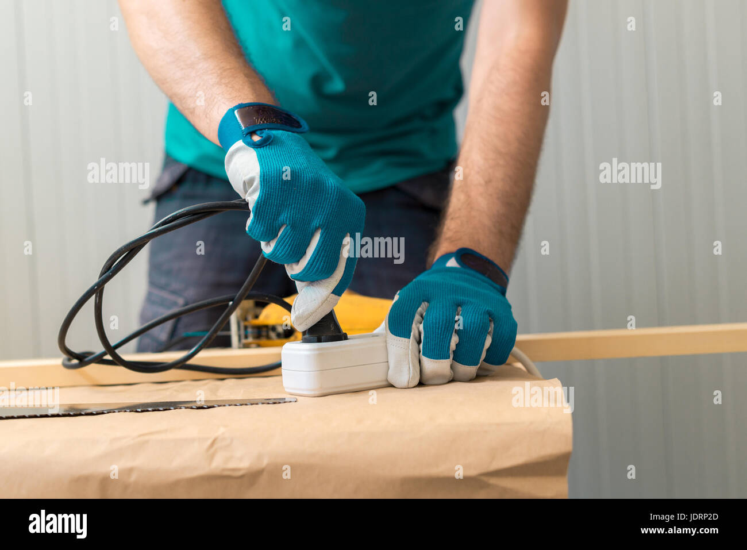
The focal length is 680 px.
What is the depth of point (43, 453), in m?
0.469
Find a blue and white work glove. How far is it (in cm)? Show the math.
Pixel: (292, 204)
Edges: (247, 103), (335, 305)
Size in pixels = √((335 - 247)² + (305 - 103)²) = 220 px
Real size ≈ 18.5 cm
Distance = focal length × real size / size in pixels = 680 × 18.5 / 220 = 57.2 cm
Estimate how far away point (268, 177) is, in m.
0.555
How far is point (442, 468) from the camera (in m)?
0.465
